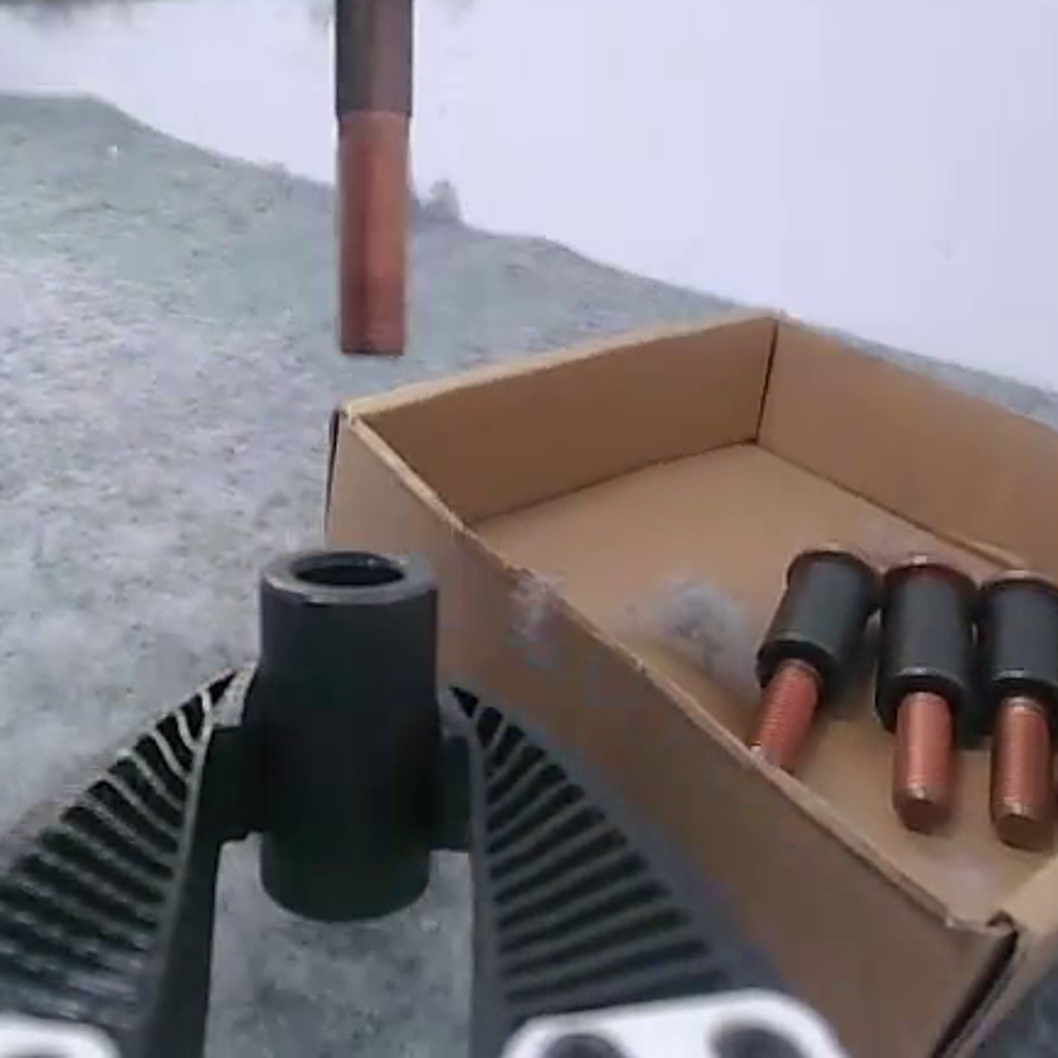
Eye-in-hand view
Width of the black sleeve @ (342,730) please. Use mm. 19
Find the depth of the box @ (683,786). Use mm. 163
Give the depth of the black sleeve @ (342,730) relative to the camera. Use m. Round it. 0.11
